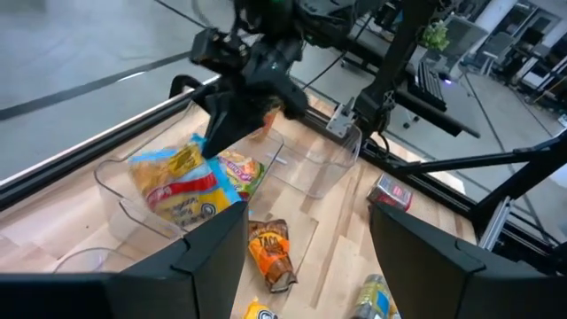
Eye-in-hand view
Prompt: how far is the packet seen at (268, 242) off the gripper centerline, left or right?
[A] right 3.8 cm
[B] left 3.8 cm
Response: B

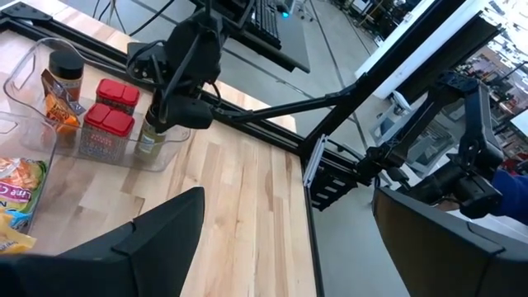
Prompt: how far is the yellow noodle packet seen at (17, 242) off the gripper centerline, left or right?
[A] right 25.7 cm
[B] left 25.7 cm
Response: B

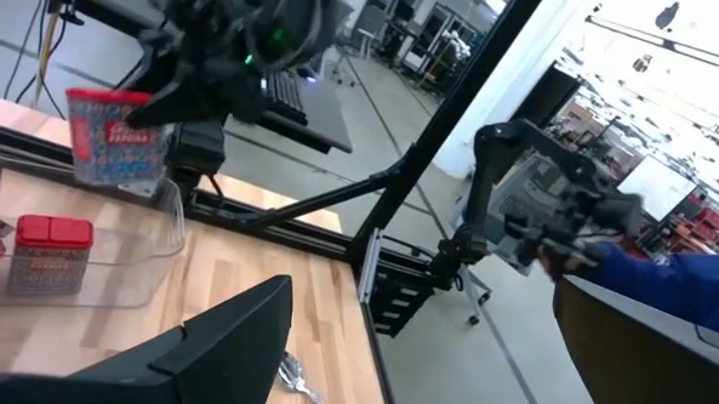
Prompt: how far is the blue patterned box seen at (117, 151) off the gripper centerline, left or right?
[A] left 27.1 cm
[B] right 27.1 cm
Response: A

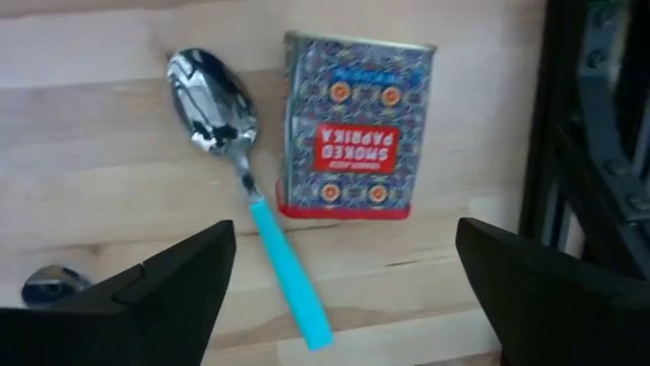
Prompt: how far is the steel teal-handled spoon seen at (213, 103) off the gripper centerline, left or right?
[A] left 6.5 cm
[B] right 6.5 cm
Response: A

